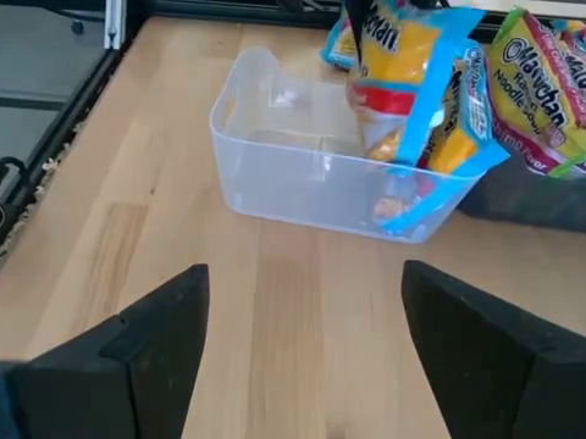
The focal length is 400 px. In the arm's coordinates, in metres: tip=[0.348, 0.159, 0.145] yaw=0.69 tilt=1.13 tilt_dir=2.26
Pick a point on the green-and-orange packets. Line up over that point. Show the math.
Green-and-orange packets: at (576, 84)
Where the gripper would land: below the picture
Error right in the picture ≈ 0.233 m
Error up in the picture ≈ 0.229 m
Picture right, in the arm's axes = (cos(yaw), sin(yaw)) = (cos(0.69), sin(0.69)) = (0.771, 0.637)
Picture up, in the arm's axes = (-sin(yaw), cos(yaw)) = (-0.637, 0.771)
Move = error right × picture right + error up × picture up = 0.233 × (0.771, 0.637) + 0.229 × (-0.637, 0.771) = (0.034, 0.325) m
Goal = tip + move = (0.348, 0.159) + (0.034, 0.325) = (0.382, 0.484) m
Length of the move = √(0.034² + 0.325²) = 0.327 m
Lined up already (within 0.02 m)? 0.327 ≥ 0.02, so no
